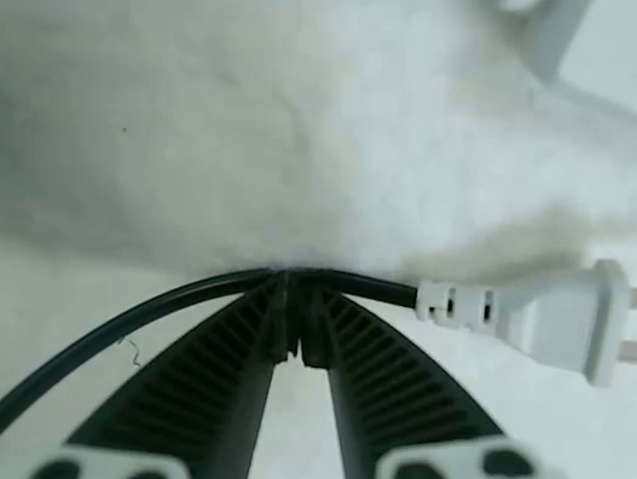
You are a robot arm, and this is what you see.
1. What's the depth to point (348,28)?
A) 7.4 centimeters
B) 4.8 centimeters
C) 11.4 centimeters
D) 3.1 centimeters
C) 11.4 centimeters
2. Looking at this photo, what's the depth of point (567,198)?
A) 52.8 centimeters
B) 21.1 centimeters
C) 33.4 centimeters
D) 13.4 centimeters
D) 13.4 centimeters
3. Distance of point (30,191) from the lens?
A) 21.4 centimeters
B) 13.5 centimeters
B) 13.5 centimeters
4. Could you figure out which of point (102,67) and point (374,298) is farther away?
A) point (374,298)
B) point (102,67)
A) point (374,298)
